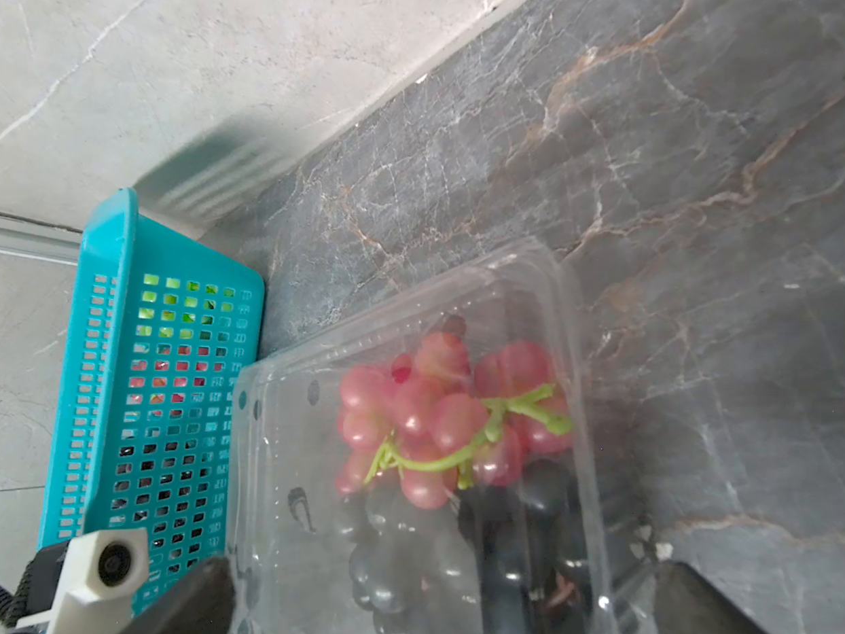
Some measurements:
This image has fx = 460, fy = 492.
| end effector tip to the teal basket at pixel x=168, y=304 distance | 292 mm |
